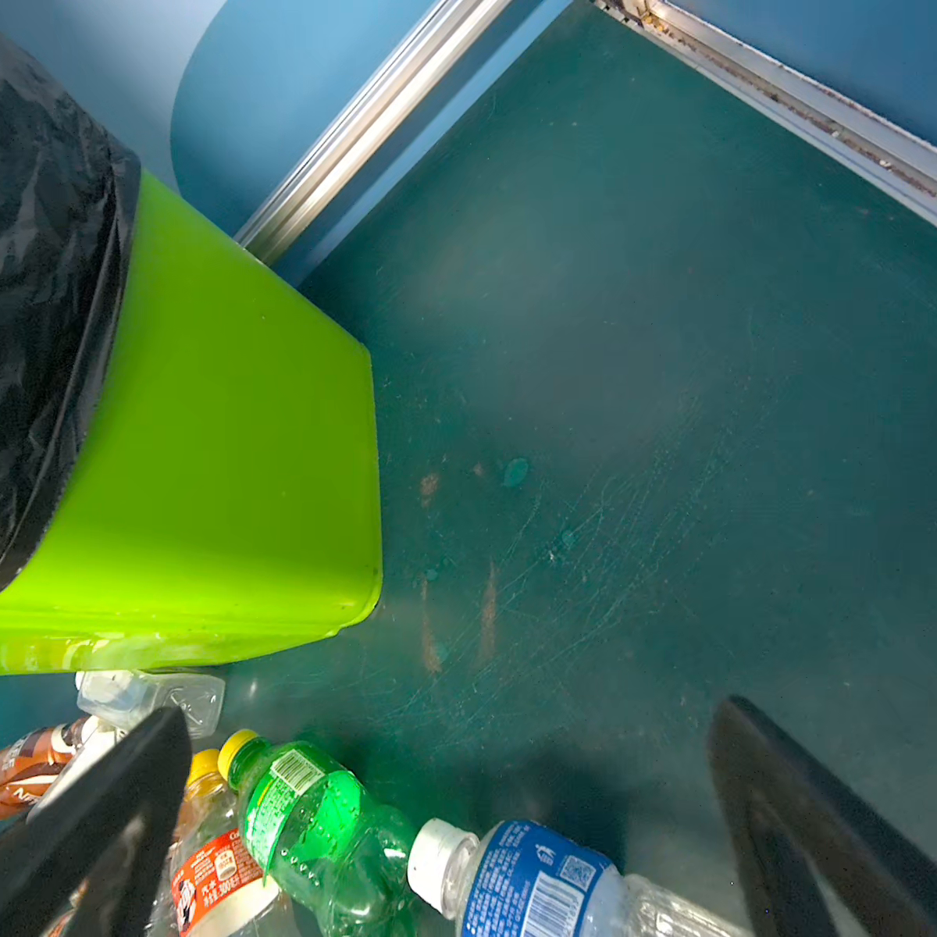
How far should the end effector advance along its axis to be level with the green bottle (millimeters)? No need to be exact. Tell me briefly.
About 95 mm along the axis.
how much sideways and how much vertical for the gripper to target the green bottle
Measure in millimeters. No need to be exact. Reply in plain English.
55 mm to the left and 219 mm down to line up with the green bottle.
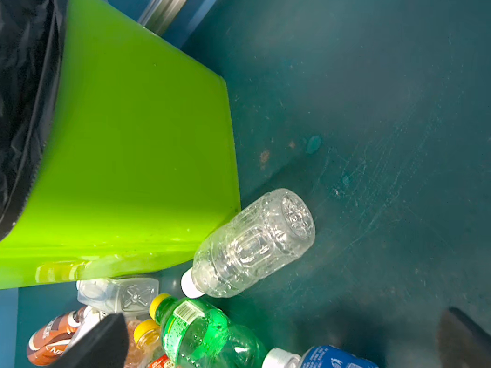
How far should the end effector advance along its axis to be level with the green bottle (millimeters)? No need to be exact. Tell me briefly.
About 127 mm along the axis.
how much sideways and how much vertical for the gripper to target the green bottle
Measure in millimeters. No need to be exact. Reply in plain English.
56 mm to the left and 207 mm down to line up with the green bottle.
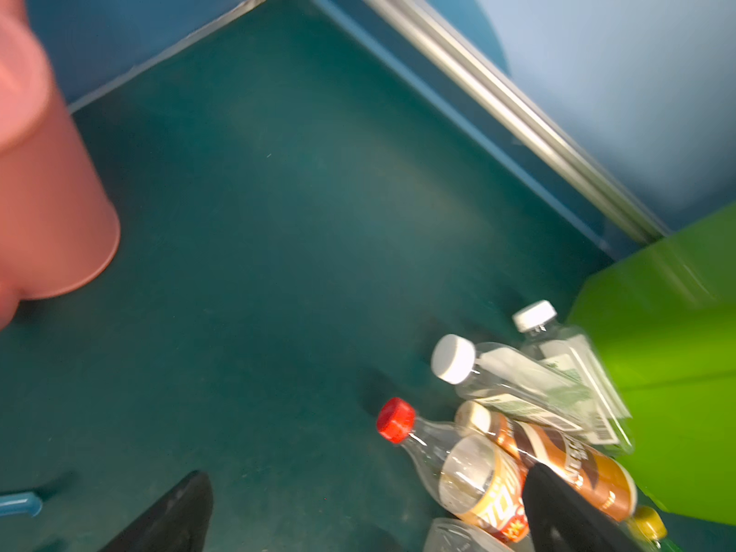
How far should the end effector advance along its axis to be level with the red-capped bottle at pixel (470, 476) (millimeters)? No need to be exact. Tell me briefly.
About 86 mm along the axis.
how much sideways and how much vertical for the gripper to target the pink watering can
Measure in millimeters. No need to be exact. Reply in plain English.
160 mm to the left and 57 mm up to line up with the pink watering can.
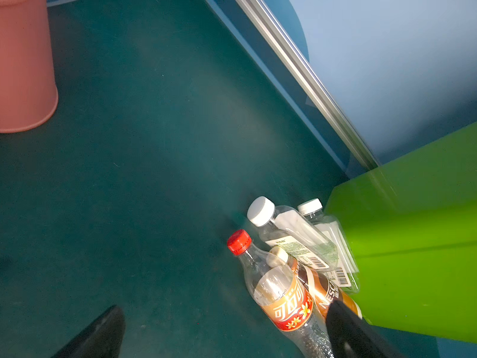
How far should the end effector advance along its axis to be level with the orange-brown bottle (millimeters)? No need to be exact. Tell me briefly.
About 132 mm along the axis.
how much sideways and how much vertical for the gripper to target the orange label at pixel (290, 311)
Measure in millimeters. No need to be exact. Reply in plain English.
80 mm to the right and 130 mm down to line up with the orange label at pixel (290, 311).
